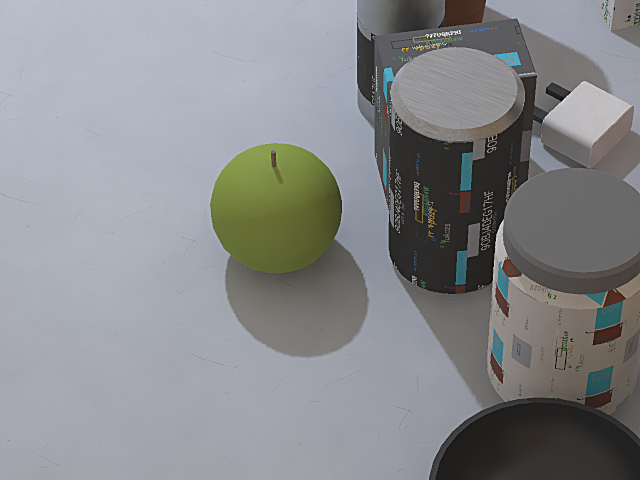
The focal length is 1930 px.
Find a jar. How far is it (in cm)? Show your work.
Position in the image: (567, 291)
Edge pixels: (560, 398), (577, 168)
Size in pixels = √((577 - 560)² + (398 - 168)²) = 231 px
Physical size ≈ 11.2 cm
Depth = focal length × physical size / size in pixels = 1930 × 11.2 / 231 = 93.6 cm
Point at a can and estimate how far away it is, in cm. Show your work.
Position in the image: (452, 166)
Edge pixels: (454, 294), (458, 47)
Size in pixels = √((458 - 454)² + (294 - 47)²) = 247 px
Physical size ≈ 13.2 cm
Depth = focal length × physical size / size in pixels = 1930 × 13.2 / 247 = 103.1 cm
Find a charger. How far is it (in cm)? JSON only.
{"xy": [584, 122], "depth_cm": 107.0}
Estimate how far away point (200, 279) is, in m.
1.026
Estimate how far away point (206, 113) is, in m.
1.110
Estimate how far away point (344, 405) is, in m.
0.969
